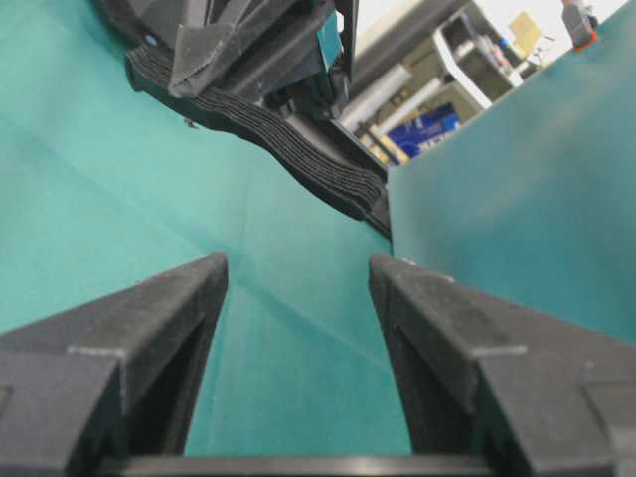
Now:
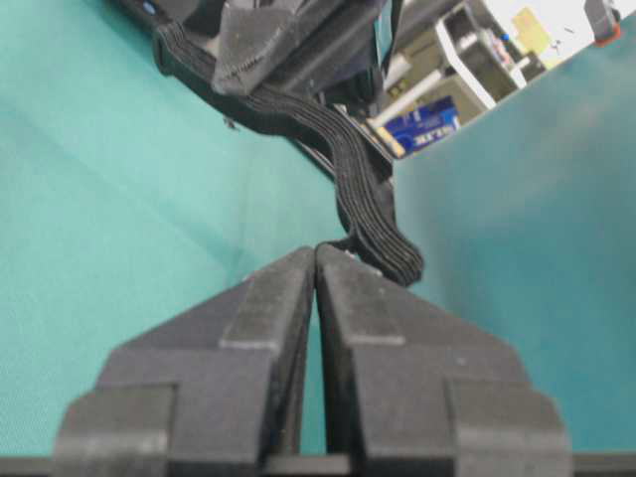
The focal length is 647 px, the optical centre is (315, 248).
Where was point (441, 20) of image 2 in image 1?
[439, 29]
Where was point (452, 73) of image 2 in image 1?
[451, 80]
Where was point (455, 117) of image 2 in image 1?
[457, 123]
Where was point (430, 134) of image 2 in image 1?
[433, 140]
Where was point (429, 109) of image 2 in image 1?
[431, 116]
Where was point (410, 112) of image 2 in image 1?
[413, 120]
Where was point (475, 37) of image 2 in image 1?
[472, 44]
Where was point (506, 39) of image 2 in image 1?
[503, 44]
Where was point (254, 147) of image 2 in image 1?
[249, 157]
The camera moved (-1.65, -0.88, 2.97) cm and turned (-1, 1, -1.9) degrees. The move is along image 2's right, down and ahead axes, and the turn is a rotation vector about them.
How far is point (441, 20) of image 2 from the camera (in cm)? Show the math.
Match in image 1: (439, 29)
Lens distortion: small
With the camera's turn undone = (439, 29) rotated by (1, -1, 1.9) degrees = (435, 21)
Shift in x = 435 - 441 = -6 px, too small to triangulate
Depth by eye: about 258.1 cm
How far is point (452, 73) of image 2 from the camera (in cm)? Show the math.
Match in image 1: (451, 80)
Lens distortion: small
With the camera's turn undone = (451, 80) rotated by (1, -1, 1.9) degrees = (446, 73)
Shift in x = 446 - 452 = -6 px, too small to triangulate
Depth by eye: about 239.0 cm
